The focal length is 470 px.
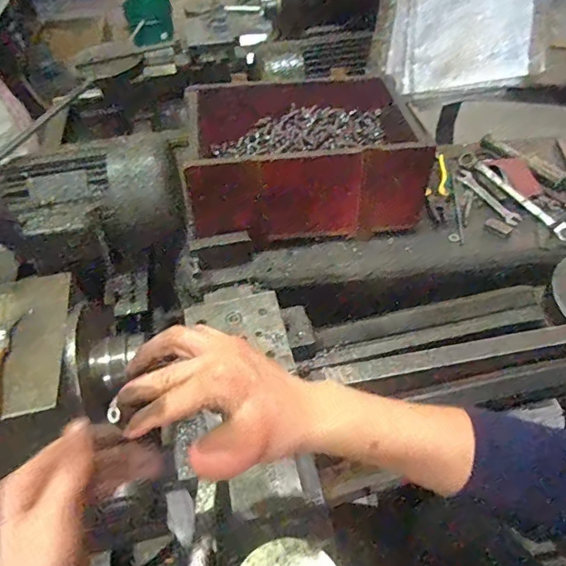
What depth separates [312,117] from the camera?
0.810 metres

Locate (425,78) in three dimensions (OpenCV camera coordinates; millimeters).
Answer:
(259, -373, 858)

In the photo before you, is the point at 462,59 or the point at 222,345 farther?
the point at 462,59

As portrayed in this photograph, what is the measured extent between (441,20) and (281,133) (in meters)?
0.345

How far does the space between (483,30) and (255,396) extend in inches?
32.94

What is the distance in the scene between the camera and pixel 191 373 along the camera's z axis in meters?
0.301

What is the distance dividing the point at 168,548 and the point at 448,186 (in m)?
0.710

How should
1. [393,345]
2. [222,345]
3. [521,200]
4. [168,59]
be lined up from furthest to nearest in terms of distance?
[168,59] > [521,200] > [393,345] > [222,345]

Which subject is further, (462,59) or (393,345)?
(462,59)

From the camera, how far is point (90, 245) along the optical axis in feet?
2.279

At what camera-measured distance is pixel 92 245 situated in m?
0.696

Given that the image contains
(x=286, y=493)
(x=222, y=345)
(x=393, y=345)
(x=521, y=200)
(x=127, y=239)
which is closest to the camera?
(x=222, y=345)

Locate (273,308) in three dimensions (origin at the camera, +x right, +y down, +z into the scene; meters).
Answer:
(-0.011, 0.031, 0.569)

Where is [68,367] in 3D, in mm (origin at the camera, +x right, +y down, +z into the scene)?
(-193, 76, 423)

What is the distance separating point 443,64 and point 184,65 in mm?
709

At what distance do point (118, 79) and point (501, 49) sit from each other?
95.6 centimetres

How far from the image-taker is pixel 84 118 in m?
1.328

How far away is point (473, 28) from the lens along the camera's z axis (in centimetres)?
83.1

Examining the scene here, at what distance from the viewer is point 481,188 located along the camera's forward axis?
83.6cm

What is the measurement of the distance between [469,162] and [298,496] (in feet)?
2.276

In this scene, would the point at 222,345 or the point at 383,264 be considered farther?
the point at 383,264

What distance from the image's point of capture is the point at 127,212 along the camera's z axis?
2.340 feet

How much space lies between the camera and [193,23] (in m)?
1.218
